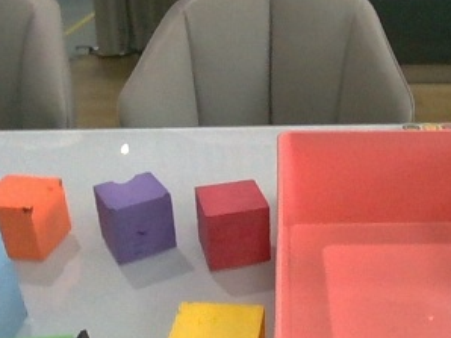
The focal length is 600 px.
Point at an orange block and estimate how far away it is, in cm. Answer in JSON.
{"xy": [31, 203], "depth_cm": 56.4}
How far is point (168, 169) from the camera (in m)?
0.767
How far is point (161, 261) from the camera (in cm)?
58.7
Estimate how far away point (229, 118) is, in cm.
106.8
